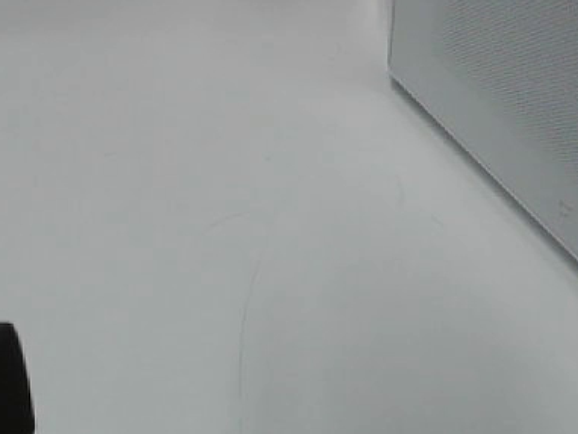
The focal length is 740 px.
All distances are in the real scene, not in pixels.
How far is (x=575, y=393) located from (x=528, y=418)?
28mm

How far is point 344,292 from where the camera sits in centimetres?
41.9

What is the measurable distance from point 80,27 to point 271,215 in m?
0.258

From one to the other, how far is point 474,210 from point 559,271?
0.062 metres

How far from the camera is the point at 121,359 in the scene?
40.2 centimetres

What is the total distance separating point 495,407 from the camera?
369 mm

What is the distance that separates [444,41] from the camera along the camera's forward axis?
1.514 feet

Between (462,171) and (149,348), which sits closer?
(149,348)

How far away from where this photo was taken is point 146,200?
475 millimetres

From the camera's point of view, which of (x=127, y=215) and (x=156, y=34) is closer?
(x=127, y=215)

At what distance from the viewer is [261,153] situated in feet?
1.626

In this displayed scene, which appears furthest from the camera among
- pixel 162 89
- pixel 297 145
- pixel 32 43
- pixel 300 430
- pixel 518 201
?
pixel 32 43

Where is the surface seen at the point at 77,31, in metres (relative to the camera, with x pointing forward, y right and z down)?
(0.599, -0.167, -0.148)

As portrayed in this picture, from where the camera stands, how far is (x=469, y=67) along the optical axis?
1.454 ft

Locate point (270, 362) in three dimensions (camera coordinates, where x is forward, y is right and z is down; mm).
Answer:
(394, -10, 76)

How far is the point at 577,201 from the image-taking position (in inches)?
15.68

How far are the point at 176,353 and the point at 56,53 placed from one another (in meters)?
0.293

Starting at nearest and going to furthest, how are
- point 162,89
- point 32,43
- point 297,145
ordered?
point 297,145, point 162,89, point 32,43

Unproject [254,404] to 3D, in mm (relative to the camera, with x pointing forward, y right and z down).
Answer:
(379, -17, 94)

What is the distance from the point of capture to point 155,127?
51.9 cm

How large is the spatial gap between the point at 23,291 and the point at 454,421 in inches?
9.81

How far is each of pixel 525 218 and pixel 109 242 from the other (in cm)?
25.1

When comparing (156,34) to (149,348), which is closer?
(149,348)
